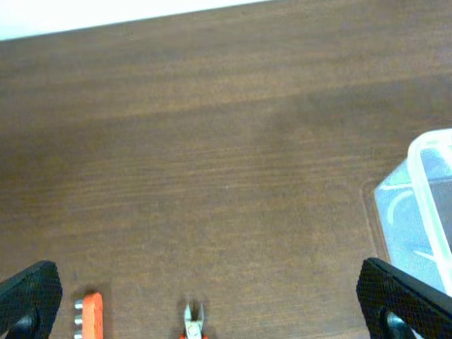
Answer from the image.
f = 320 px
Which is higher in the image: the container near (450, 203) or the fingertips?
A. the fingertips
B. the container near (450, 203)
B. the container near (450, 203)
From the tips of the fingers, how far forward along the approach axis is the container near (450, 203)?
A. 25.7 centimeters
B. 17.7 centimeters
B. 17.7 centimeters
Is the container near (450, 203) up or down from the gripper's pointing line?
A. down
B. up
A. down
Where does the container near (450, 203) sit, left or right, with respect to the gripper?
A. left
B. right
B. right
